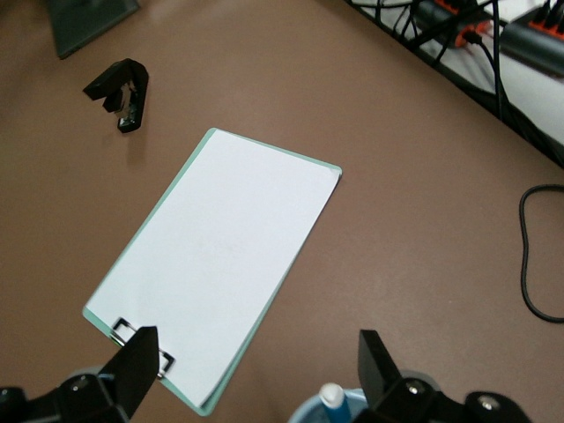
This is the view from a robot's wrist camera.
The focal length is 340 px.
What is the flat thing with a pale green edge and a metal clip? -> A clipboard holding white paper
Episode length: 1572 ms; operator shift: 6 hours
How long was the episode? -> 1572 ms
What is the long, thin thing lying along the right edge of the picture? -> It is a black cable curving across the table.
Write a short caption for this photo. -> A robot gripper looks down at a brown tabletop with stationery and some cables on it.
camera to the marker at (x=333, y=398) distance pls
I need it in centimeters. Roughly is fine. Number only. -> 21
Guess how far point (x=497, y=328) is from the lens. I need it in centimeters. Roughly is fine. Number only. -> 29
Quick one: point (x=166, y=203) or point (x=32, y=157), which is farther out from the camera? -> point (x=32, y=157)
